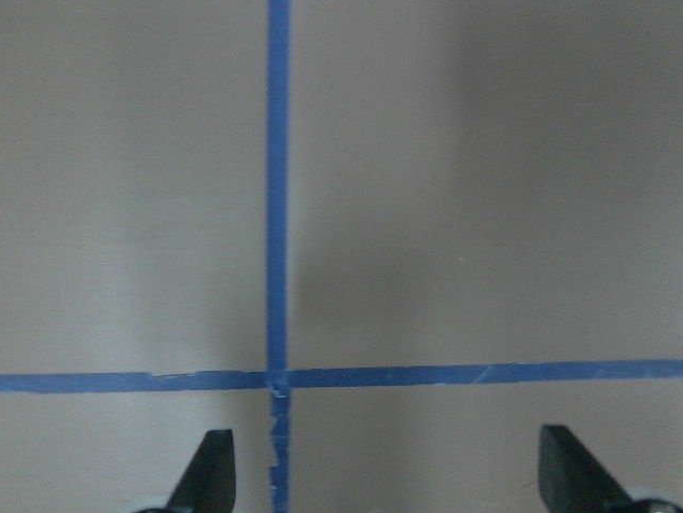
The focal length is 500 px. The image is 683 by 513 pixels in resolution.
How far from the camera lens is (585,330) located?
0.256 metres

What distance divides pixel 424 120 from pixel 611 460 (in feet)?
0.675

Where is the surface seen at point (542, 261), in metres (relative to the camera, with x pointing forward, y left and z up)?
(0.250, -0.101, -0.002)

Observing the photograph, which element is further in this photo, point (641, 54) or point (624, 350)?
point (624, 350)

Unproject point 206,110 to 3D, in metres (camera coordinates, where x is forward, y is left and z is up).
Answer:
(0.235, 0.063, 0.068)

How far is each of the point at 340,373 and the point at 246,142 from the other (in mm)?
123

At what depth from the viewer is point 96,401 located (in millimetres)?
253

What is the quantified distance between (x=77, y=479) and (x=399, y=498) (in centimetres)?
16.8

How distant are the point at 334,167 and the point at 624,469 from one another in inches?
8.78

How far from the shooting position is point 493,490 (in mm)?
266

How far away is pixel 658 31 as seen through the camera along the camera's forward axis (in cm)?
23.7

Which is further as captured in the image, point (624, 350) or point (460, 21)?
point (624, 350)

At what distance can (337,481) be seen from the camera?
262 millimetres

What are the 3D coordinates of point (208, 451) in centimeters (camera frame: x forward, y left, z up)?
(13.1, 3.5, -5.1)

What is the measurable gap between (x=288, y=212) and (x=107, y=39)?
0.373ft

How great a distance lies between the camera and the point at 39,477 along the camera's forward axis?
25.7 cm

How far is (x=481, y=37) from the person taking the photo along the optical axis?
234 mm

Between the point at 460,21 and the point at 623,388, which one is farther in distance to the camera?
the point at 623,388

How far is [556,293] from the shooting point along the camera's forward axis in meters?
0.253

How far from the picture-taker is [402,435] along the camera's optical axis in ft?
0.854

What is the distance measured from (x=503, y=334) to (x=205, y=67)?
19.5cm
